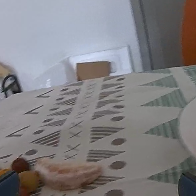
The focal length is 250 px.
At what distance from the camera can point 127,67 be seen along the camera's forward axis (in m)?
1.779

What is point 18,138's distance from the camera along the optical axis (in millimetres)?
390

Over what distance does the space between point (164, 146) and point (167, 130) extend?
32 millimetres

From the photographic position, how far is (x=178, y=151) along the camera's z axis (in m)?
0.276

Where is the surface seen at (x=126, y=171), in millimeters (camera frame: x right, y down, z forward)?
(32, 81, 268)

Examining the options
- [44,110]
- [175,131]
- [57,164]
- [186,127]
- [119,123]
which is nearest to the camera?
[186,127]

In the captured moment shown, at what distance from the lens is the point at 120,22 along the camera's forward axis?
1.684 m

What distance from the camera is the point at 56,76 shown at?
5.699 ft

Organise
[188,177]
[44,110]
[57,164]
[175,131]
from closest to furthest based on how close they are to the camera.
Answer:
[188,177]
[57,164]
[175,131]
[44,110]

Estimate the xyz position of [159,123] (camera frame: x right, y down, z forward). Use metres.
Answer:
(0.085, 0.035, 0.338)

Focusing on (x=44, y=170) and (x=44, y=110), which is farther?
(x=44, y=110)

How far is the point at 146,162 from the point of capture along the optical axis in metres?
0.274

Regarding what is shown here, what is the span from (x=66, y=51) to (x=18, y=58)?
415 millimetres

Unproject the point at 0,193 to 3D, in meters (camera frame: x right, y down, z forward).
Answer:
(-0.046, 0.045, 0.106)

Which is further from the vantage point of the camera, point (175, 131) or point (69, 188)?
point (175, 131)

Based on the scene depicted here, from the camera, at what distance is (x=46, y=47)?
1856 mm

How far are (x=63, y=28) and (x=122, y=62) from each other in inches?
19.49

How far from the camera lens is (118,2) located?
64.10 inches

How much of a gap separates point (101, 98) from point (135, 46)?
4.394ft

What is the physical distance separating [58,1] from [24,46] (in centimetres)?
45.5

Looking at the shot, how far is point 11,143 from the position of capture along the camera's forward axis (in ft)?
1.243

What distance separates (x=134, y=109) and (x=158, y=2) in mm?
1402

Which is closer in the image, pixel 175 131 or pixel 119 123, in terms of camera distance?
pixel 175 131
